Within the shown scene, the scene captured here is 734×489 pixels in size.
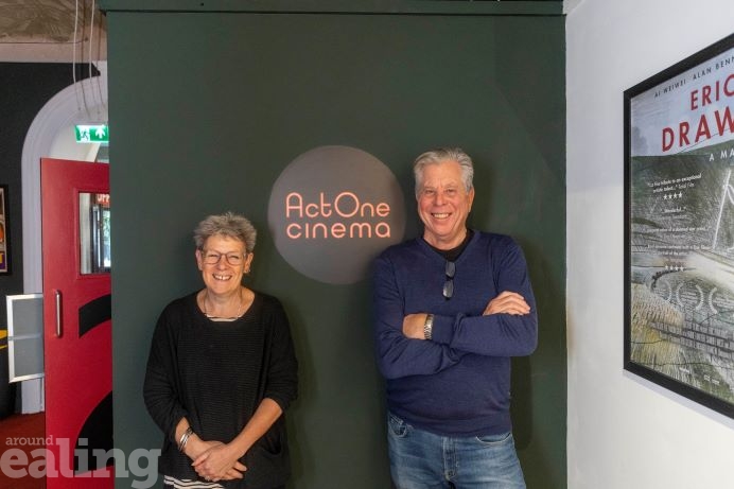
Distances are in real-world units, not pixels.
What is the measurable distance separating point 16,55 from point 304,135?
4.26 meters

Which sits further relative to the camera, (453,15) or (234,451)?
(453,15)

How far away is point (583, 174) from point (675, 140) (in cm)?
67

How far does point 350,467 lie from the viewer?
235 centimetres

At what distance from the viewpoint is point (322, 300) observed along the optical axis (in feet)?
7.61

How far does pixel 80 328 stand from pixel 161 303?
1.06m

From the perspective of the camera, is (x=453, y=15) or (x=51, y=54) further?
(x=51, y=54)

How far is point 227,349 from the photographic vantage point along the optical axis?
75.3 inches

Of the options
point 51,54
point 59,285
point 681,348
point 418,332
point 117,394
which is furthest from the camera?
point 51,54

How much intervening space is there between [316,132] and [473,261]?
3.00 ft

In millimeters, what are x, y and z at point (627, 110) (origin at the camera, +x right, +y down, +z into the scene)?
(904, -464, 1801)

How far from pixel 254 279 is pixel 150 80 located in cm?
98

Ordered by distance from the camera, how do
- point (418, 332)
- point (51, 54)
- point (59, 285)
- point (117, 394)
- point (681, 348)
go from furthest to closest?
point (51, 54), point (59, 285), point (117, 394), point (418, 332), point (681, 348)

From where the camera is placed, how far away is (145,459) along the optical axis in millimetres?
2293

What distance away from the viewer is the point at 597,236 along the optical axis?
208 cm

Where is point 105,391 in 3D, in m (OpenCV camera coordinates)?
(-1.59, 0.90, 3.16)

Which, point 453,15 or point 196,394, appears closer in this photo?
point 196,394

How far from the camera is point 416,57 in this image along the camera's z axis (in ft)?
7.64

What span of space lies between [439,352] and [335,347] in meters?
0.66

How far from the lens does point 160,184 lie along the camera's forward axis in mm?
2260

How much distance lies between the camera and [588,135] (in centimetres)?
214

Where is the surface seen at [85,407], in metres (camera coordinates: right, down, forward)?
(-1.65, 0.96, 3.04)

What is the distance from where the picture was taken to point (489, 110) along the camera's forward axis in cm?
236
